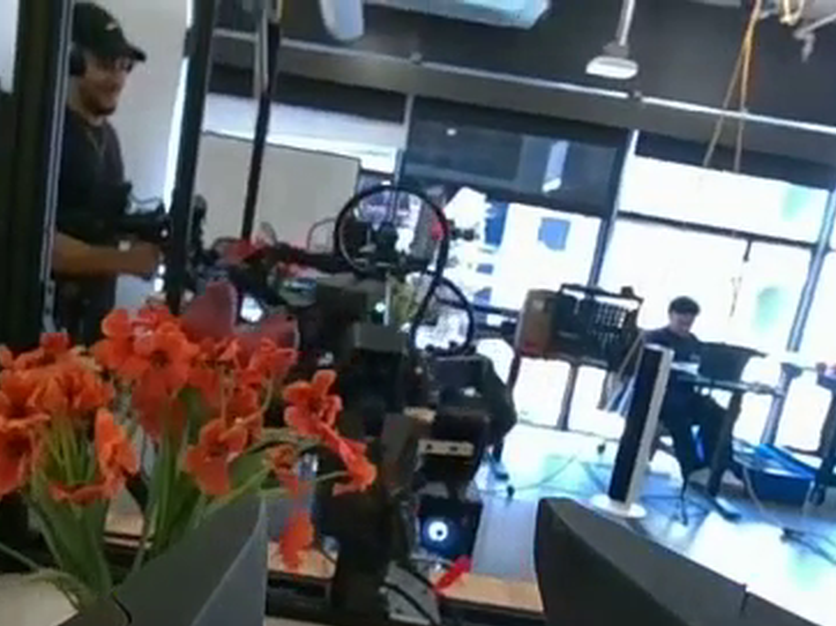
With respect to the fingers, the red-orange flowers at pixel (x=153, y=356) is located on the left.
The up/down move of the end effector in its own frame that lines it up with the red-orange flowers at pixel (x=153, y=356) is 0.057 m down.
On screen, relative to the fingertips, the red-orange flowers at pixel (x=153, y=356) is higher.
